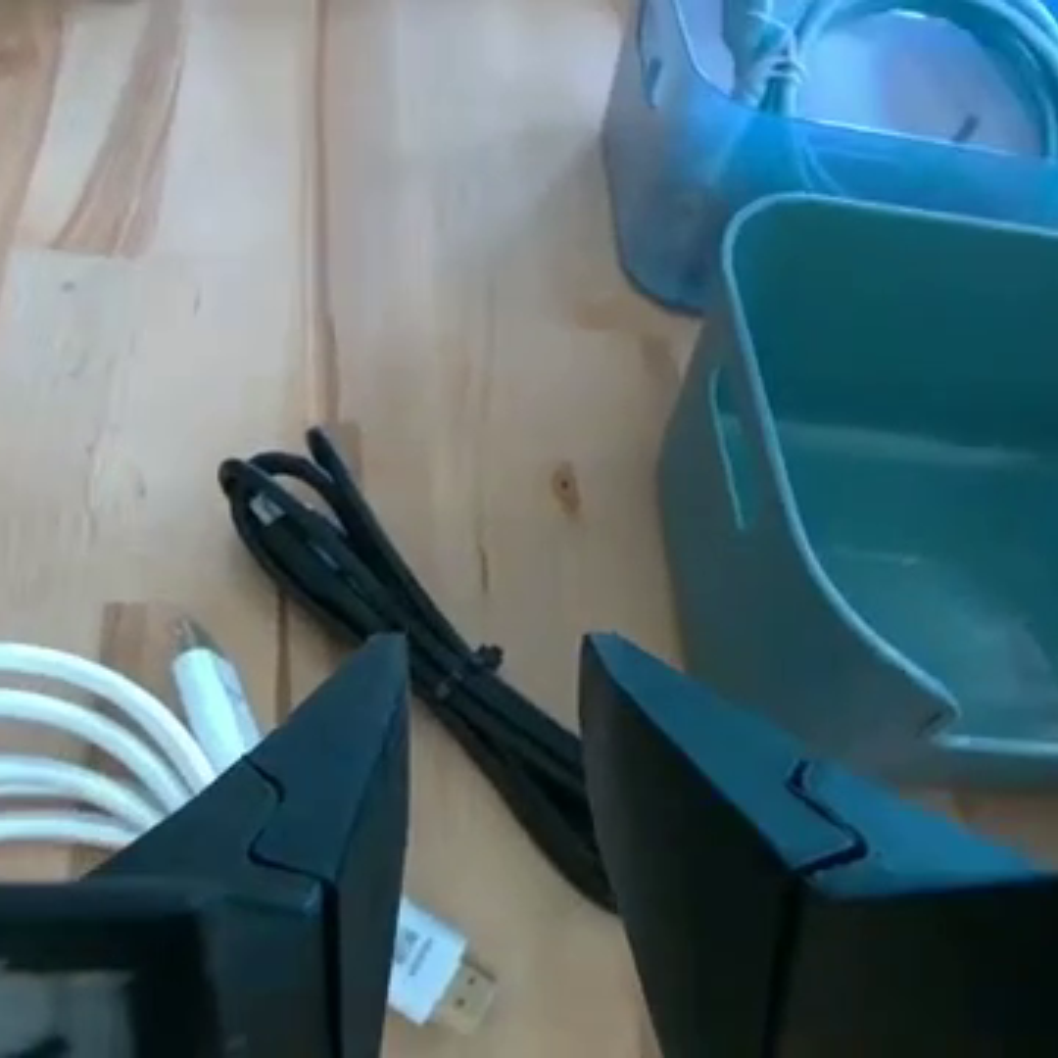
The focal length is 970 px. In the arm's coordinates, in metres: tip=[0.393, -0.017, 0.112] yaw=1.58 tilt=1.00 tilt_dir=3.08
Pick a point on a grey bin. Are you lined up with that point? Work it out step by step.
Grey bin: pixel (1012, 471)
Spot straight below the gripper: (413, 934)
Offset right in the picture ≈ 0.203 m
Offset up in the picture ≈ 0.158 m
Picture right, in the arm's axes = (cos(yaw), sin(yaw)) = (cos(1.58), sin(1.58)) = (-0.009, 1.000)
Picture up, in the arm's axes = (-sin(yaw), cos(yaw)) = (-1.000, -0.009)
Move = offset right · picture right + offset up · picture up = 0.203 · (-0.009, 1.000) + 0.158 · (-1.000, -0.009) = (-0.160, 0.202) m
Goal = tip + move = (0.393, -0.017) + (-0.160, 0.202) = (0.233, 0.185) m
Distance to move = √((-0.160)² + 0.202²) = 0.258 m
Lined up (within 0.02 m)? 0.258 ≥ 0.02, so no
